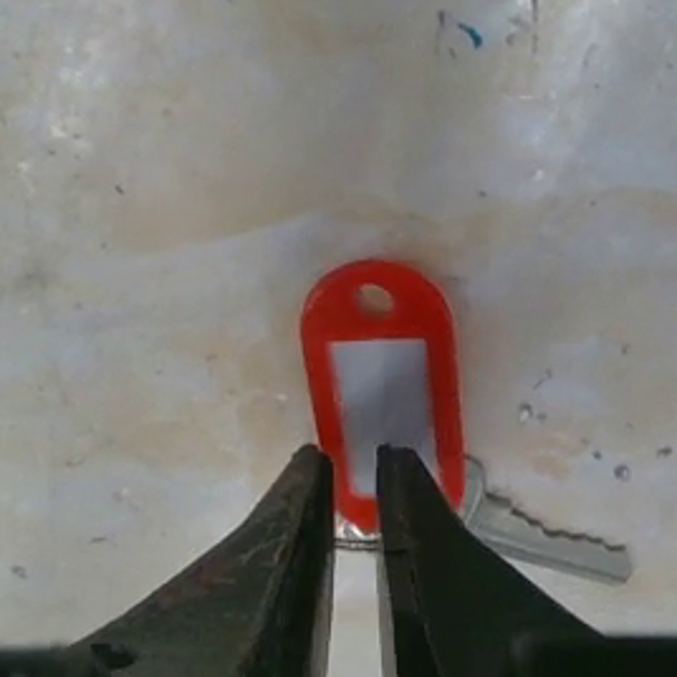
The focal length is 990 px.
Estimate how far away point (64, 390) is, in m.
0.151
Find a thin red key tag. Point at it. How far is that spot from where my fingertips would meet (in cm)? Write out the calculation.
Where the fingertips would meet: at (359, 463), depth: about 14.9 cm
Thin red key tag: at (375, 322), depth: about 14.3 cm
Ahead = object depth - fingertip depth = 14.3 - 14.9 = -0.6 cm
Right of the fingertips: about 0.2 cm
Down from the fingertips: about -2.1 cm
Total distance = sqrt(ahead^2 + right^2 + down^2) = sqrt((-0.6)^2 + 0.2^2 + (-2.1)^2) = 2.2 cm
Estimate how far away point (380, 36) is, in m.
0.121
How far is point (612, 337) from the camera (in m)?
0.147
